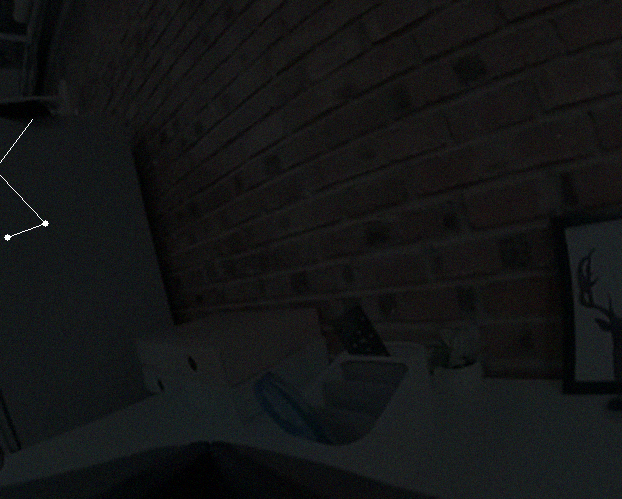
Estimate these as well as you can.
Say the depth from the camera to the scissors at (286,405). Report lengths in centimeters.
25.0
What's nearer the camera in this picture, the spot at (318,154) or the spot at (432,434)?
spot at (432,434)
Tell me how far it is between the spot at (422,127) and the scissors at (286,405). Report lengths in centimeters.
40.8
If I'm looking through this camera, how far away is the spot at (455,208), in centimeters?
45.1
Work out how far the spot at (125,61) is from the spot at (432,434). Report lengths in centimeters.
129.3
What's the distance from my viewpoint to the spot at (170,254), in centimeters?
90.2
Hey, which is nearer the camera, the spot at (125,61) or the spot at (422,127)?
spot at (422,127)
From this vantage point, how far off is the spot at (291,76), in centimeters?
56.0
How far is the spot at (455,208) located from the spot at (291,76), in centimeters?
35.8
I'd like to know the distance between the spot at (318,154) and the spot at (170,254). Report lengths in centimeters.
58.6
